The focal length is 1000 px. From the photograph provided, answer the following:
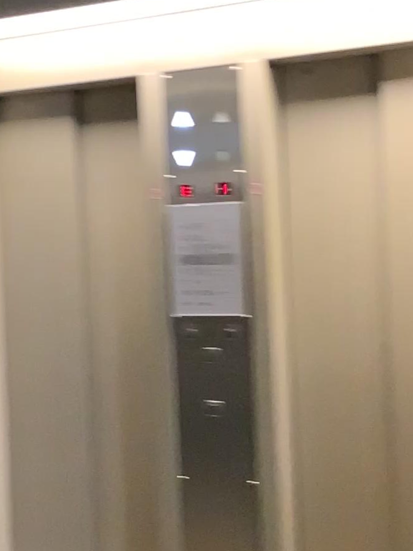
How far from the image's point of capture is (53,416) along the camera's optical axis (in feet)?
13.8

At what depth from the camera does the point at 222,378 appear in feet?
12.3

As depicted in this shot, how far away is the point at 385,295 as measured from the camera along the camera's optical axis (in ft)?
11.9

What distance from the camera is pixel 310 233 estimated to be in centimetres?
370

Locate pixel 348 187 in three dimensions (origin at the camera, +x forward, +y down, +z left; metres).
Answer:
(3.68, -0.33, -0.52)

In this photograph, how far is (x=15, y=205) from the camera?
4251mm

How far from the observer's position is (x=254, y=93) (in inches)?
144

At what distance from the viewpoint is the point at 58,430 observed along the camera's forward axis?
4.21m

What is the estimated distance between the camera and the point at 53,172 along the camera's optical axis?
4180mm

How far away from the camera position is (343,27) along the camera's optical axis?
3.50 m

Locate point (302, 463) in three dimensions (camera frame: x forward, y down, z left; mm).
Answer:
(3754, 699, -354)
